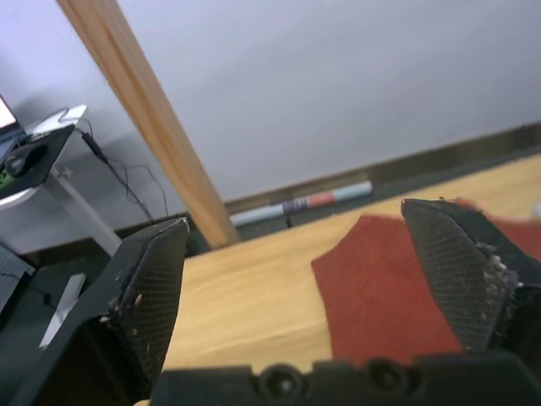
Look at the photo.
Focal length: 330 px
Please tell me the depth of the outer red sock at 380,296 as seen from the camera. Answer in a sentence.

It's 24.9 cm away.

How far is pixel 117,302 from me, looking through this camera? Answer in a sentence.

The depth is 6.8 cm.

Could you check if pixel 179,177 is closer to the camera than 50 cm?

Yes.

